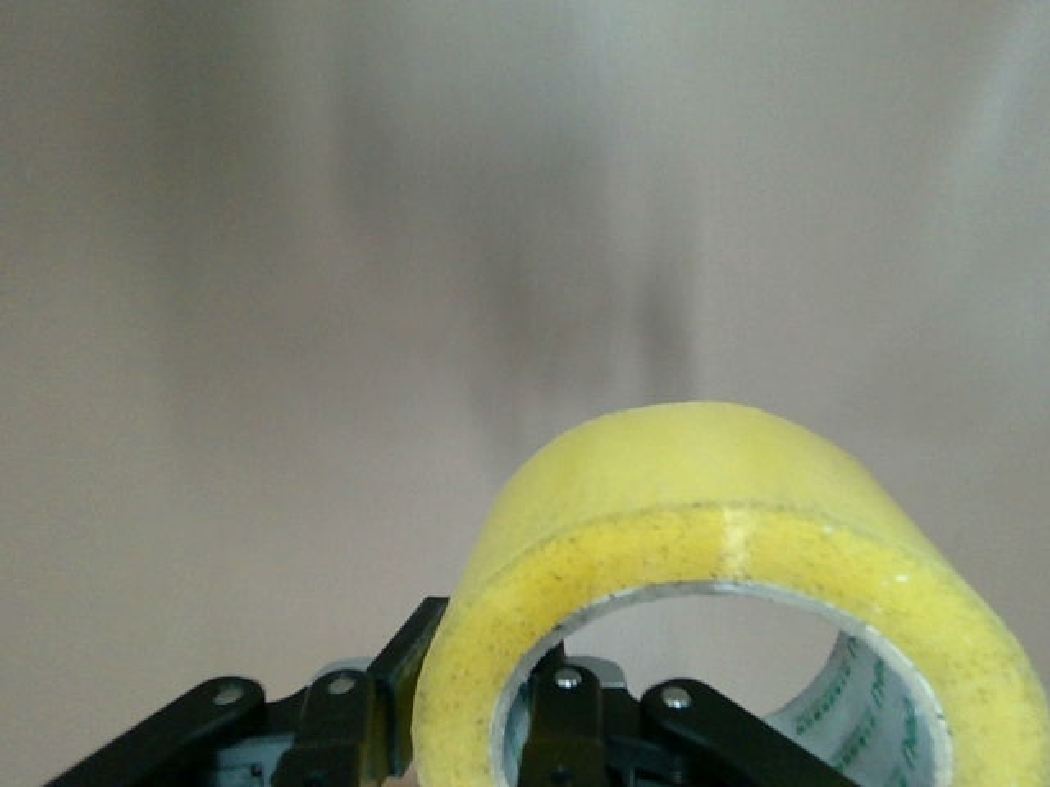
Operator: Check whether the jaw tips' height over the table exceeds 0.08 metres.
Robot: yes
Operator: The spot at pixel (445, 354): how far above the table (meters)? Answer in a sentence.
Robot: Measured up from the table, the spot at pixel (445, 354) is at 0.00 metres.
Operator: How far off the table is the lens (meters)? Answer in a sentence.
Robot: The camera is 0.34 metres above the table.
